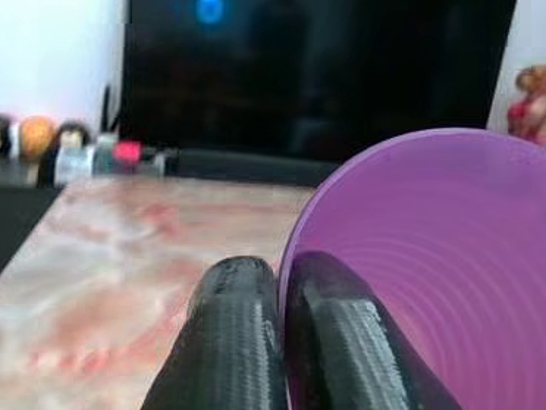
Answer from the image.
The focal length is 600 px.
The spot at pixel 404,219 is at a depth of 12.7 centimetres.
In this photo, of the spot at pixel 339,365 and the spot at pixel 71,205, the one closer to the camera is the spot at pixel 339,365.
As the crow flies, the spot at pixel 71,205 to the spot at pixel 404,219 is 67.3 centimetres.
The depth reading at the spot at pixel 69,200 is 75.9 centimetres.
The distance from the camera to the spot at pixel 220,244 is 64.7 centimetres.
